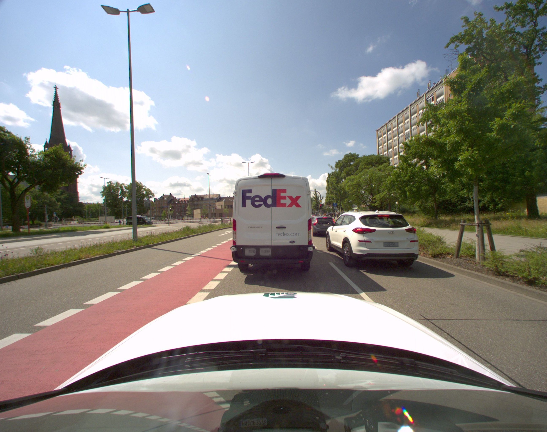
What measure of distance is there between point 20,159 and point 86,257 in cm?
2542

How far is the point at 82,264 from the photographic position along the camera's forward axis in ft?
21.7

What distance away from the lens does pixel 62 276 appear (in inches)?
209

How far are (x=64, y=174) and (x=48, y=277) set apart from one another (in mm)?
26767

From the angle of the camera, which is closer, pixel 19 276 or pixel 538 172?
pixel 19 276

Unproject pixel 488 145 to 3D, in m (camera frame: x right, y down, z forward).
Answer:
(5.41, -1.76, 5.25)

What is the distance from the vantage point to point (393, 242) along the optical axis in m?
5.41

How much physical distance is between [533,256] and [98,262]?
38.2ft

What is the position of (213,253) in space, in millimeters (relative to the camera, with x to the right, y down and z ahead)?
(-2574, 1538, 8286)

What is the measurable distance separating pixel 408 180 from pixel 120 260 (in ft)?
64.4

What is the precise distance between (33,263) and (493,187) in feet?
80.4

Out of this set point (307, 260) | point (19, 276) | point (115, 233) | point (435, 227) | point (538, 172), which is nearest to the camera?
point (307, 260)

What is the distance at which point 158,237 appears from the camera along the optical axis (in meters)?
12.7

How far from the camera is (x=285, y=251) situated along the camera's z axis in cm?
481

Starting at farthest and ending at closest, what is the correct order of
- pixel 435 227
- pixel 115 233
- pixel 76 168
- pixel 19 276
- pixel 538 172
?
pixel 76 168 → pixel 115 233 → pixel 435 227 → pixel 538 172 → pixel 19 276

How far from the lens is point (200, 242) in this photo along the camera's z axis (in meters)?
11.9

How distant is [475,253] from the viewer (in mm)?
5629

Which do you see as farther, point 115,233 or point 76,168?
point 76,168

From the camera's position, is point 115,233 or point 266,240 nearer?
point 266,240

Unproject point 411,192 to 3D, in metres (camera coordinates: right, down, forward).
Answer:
(10.55, -1.76, 16.10)

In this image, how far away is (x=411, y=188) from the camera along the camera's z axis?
1610 cm

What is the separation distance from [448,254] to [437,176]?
2.52 metres

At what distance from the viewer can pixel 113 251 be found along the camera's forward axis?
822 centimetres
